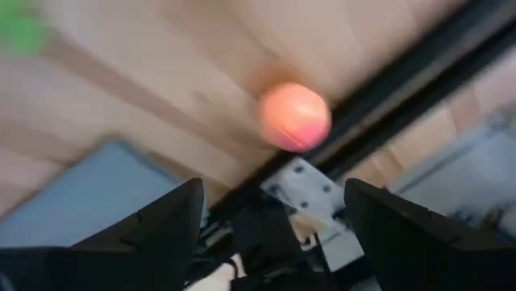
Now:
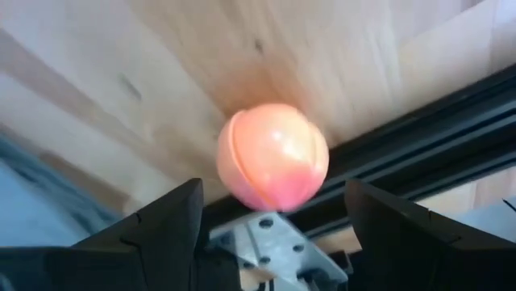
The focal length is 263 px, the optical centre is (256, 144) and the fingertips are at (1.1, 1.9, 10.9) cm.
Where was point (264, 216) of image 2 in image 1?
[297, 165]
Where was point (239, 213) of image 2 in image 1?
[279, 166]
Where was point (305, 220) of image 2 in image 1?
[326, 165]
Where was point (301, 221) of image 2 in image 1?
[324, 166]
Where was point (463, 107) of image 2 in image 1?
[410, 54]
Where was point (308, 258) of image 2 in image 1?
[336, 197]
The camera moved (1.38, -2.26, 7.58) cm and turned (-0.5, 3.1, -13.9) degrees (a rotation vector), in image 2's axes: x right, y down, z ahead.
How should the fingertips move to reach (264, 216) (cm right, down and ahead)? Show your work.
Match in image 1: (297, 165)
Lens distortion: small
Without the rotation = (297, 165) rotated by (0.5, -3.1, 13.9) degrees = (277, 170)
Disparity in y = 170 − 216 = -46 px
Pixels from centre = 170 − 144 = 26 px
Depth = (focal length × move down − pixels from centre × move ahead) / disparity = (263 × (-2.26) − 26 × 7.58) / (-46) = (-594.38 − 197.08) / (-46) = -791.46 / (-46) = 17.2 cm
Right of the camera = (x − centre x) × depth / focal length = (264 − 256) × 17.2 / 263 = 0.5 cm
Down from the camera = (y − centre y) × depth / focal length = (216 − 144) × 17.2 / 263 = 4.7 cm
From the fingertips = (right, down, depth) − fingertips = (0.5, 4.7, 17.2) − (1.1, 1.9, 10.9) = (-0.6, 2.8, 6.3) cm
Would closing now pinch that exact spot? no
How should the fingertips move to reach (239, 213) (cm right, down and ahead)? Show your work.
Match in image 1: (279, 166)
Lens distortion: small
Without the rotation = (279, 166) rotated by (0.5, -3.1, 13.9) degrees = (259, 167)
Disparity in y = 167 − 213 = -46 px
Pixels from centre = 167 − 144 = 23 px
Depth = (focal length × move down − pixels from centre × move ahead) / disparity = (263 × (-2.26) − 23 × 7.58) / (-46) = (-594.38 − 174.34) / (-46) = -768.72 / (-46) = 16.7 cm
Right of the camera = (x − centre x) × depth / focal length = (239 − 256) × 16.7 / 263 = -1.1 cm
Down from the camera = (y − centre y) × depth / focal length = (213 − 144) × 16.7 / 263 = 4.4 cm
From the fingertips = (right, down, depth) − fingertips = (-1.1, 4.4, 16.7) − (1.1, 1.9, 10.9) = (-2.2, 2.5, 5.8) cm
Would closing now pinch that exact spot? no
